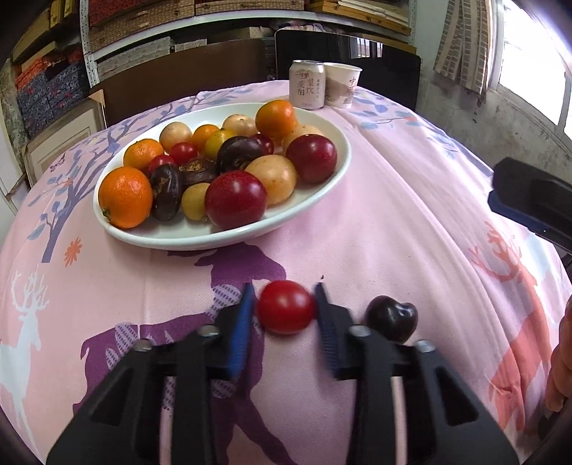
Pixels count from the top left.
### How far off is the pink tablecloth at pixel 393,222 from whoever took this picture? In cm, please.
16.8 cm

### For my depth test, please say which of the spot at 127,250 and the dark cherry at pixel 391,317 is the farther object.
the spot at 127,250

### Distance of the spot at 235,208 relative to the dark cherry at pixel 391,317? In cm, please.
10.5 cm

